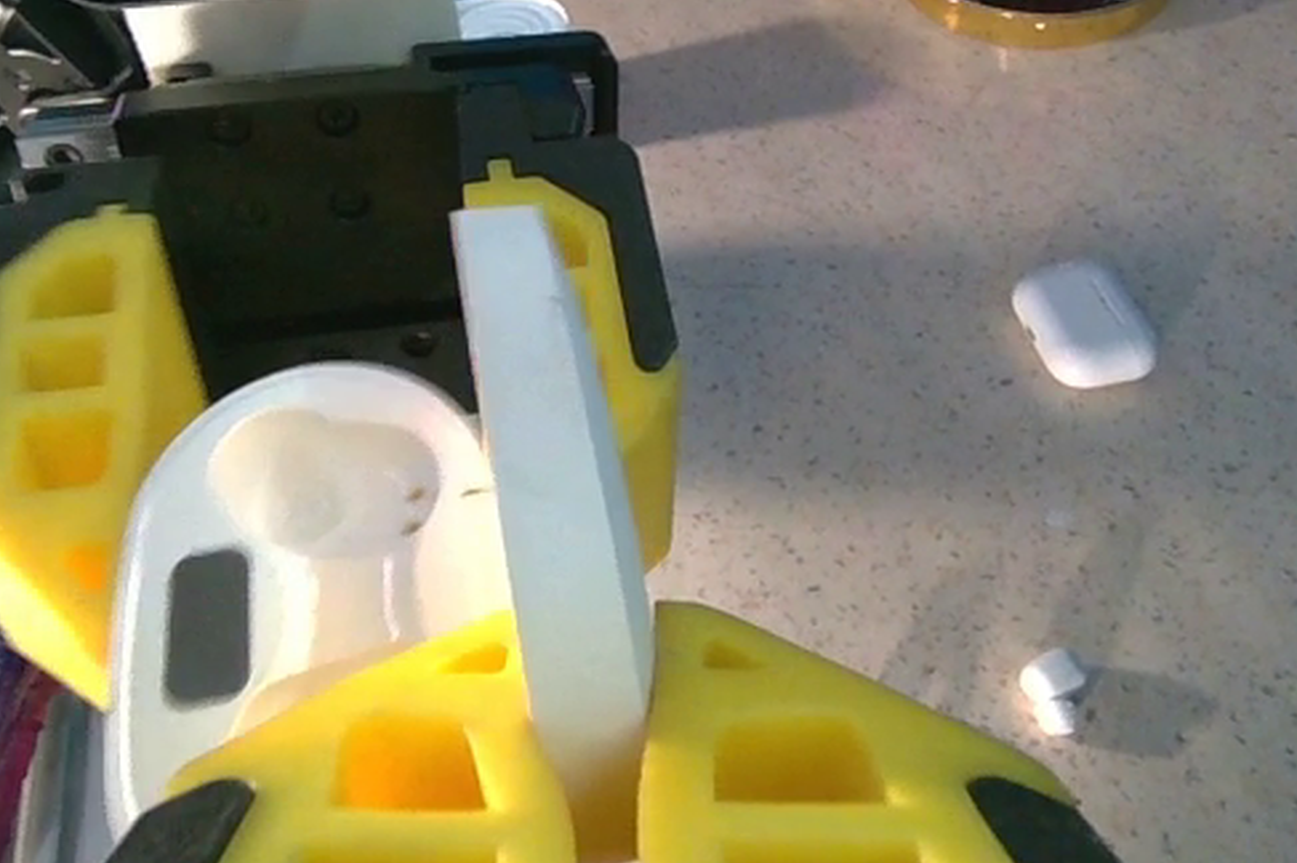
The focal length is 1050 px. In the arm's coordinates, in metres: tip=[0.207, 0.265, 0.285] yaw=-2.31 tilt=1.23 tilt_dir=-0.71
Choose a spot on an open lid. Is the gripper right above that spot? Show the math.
Open lid: pixel (544, 480)
Spot straight below the gripper: (605, 667)
Offset right in the picture ≈ -0.003 m
Offset up in the picture ≈ 0.004 m
Picture right, in the arm's axes = (cos(yaw), sin(yaw)) = (cos(-2.31), sin(-2.31)) = (-0.674, -0.739)
Picture up, in the arm's axes = (-sin(yaw), cos(yaw)) = (0.739, -0.674)
Move = offset right · picture right + offset up · picture up = -0.003 · (-0.674, -0.739) + 0.004 · (0.739, -0.674) = (0.005, 0.000) m
New position = tip + move = (0.207, 0.265) + (0.005, 0.000) = (0.212, 0.265) m
Distance to move = √(0.005² + 0.000²) = 0.005 m
Lined up (within 0.02 m)? 0.005 < 0.02, so yes
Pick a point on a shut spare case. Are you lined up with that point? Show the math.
Shut spare case: pixel (1082, 323)
Spot straight below the gripper: (605, 667)
Offset right in the picture ≈ 0.172 m
Offset up in the picture ≈ 0.241 m
Picture right, in the arm's axes = (cos(yaw), sin(yaw)) = (cos(-2.31), sin(-2.31)) = (-0.674, -0.739)
Picture up, in the arm's axes = (-sin(yaw), cos(yaw)) = (0.739, -0.674)
Move = offset right · picture right + offset up · picture up = 0.172 · (-0.674, -0.739) + 0.241 · (0.739, -0.674) = (0.062, -0.290) m
New position = tip + move = (0.207, 0.265) + (0.062, -0.290) = (0.269, -0.025) m
Distance to move = √(0.062² + (-0.290)²) = 0.297 m
Lined up (within 0.02 m)? 0.297 ≥ 0.02, so no
